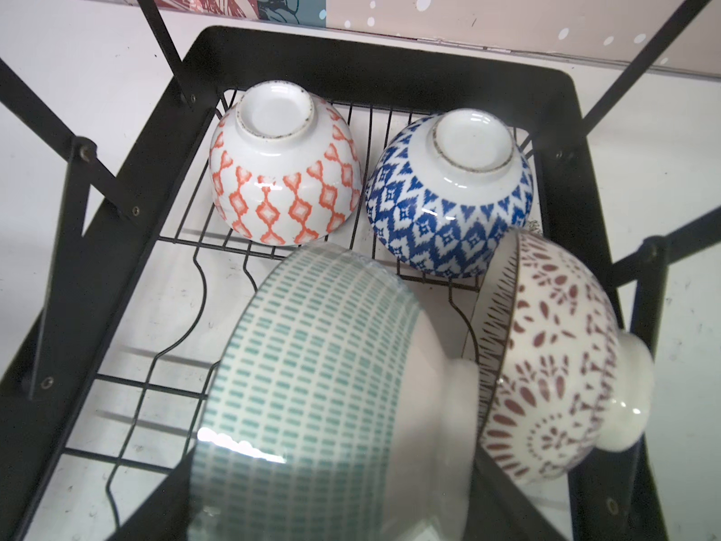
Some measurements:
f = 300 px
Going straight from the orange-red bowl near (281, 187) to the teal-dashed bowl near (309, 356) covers 13 cm.
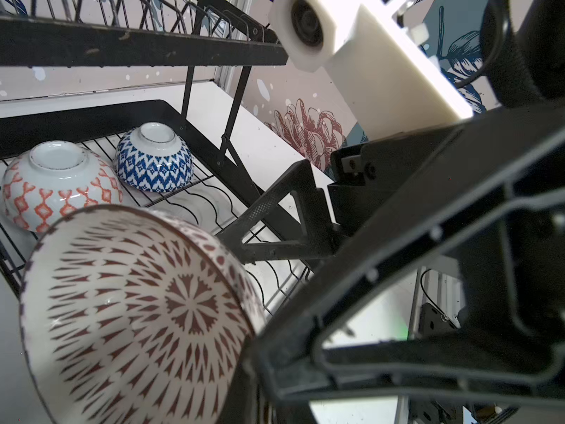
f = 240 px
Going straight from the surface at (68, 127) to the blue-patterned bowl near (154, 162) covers 14 cm.
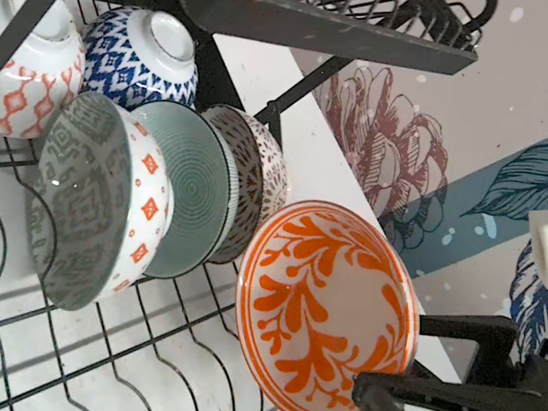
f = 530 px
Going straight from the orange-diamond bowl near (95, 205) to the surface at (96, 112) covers 5 cm.
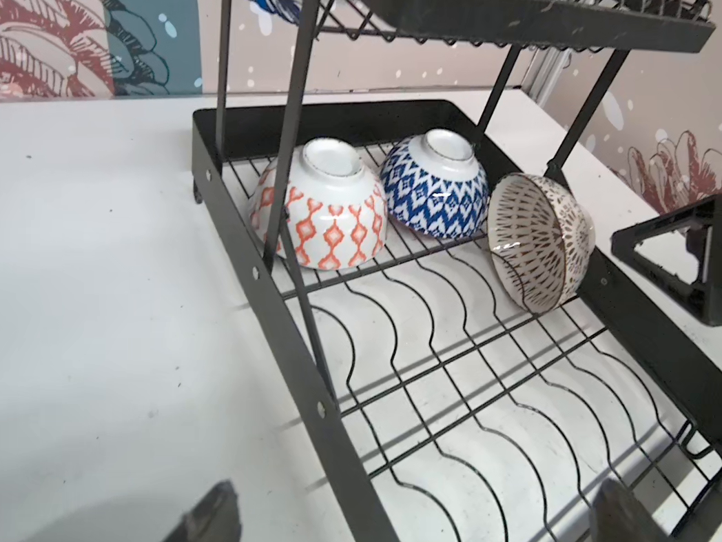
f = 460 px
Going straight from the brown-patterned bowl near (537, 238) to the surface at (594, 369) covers 11 cm.
